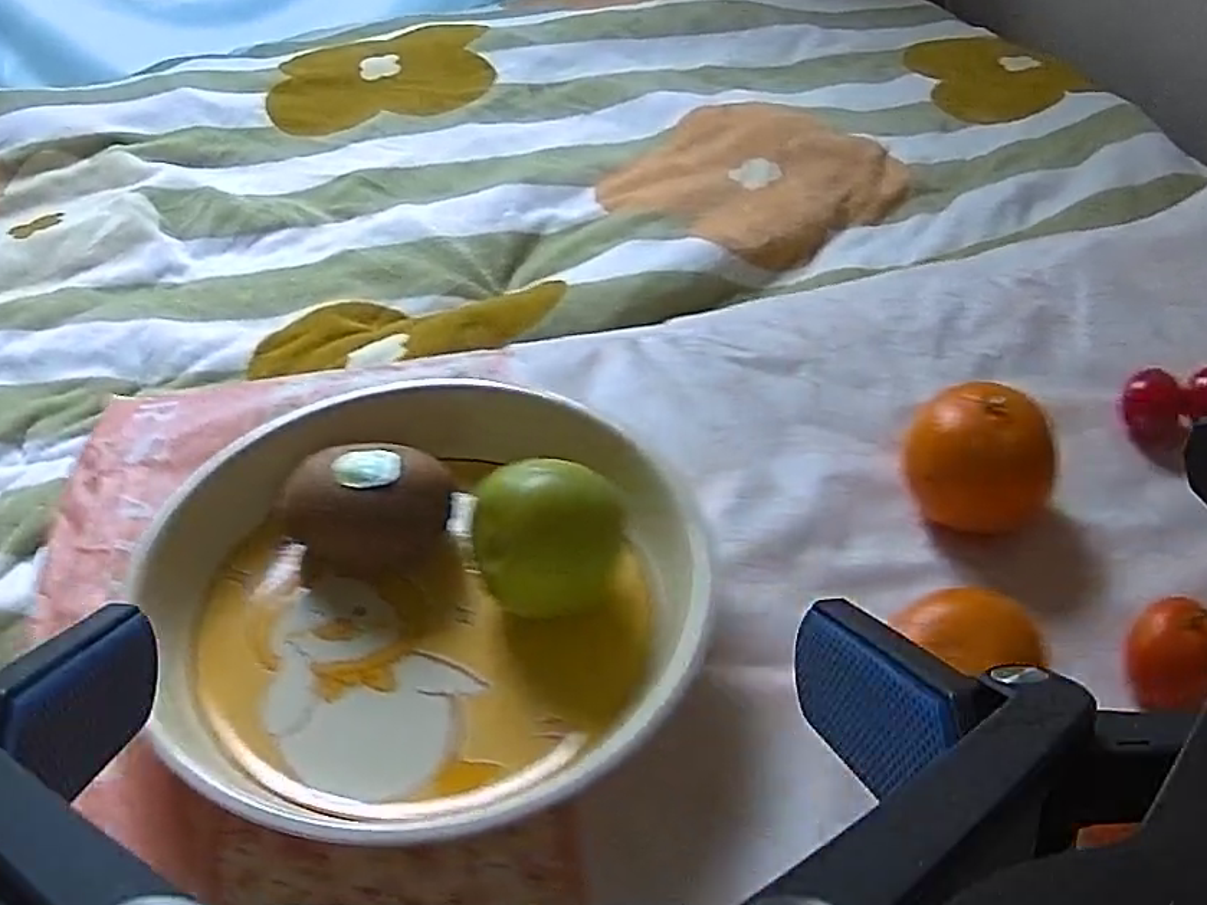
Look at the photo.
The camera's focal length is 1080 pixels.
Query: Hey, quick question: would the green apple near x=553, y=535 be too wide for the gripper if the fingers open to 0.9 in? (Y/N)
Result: Y
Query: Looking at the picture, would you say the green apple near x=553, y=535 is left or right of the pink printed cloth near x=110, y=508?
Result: right
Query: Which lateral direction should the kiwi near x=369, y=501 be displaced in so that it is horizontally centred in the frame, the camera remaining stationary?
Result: right
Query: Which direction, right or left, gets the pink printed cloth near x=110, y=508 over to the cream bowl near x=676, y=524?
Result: right
